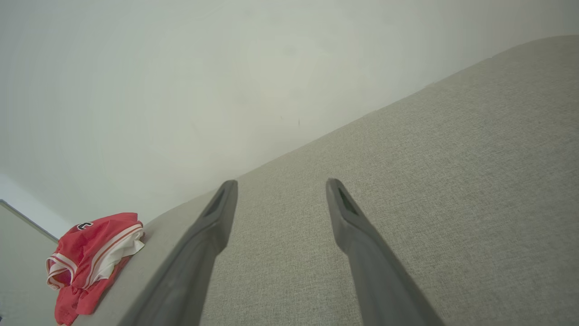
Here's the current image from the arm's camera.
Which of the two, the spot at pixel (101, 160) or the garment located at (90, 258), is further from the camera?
the spot at pixel (101, 160)
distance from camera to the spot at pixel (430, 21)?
46.4 centimetres
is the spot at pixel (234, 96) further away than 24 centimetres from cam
yes
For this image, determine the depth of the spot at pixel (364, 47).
50.6 centimetres
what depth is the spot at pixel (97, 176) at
80.4 centimetres
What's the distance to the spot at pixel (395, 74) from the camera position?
53.0 centimetres
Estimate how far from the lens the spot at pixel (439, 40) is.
48.0 centimetres
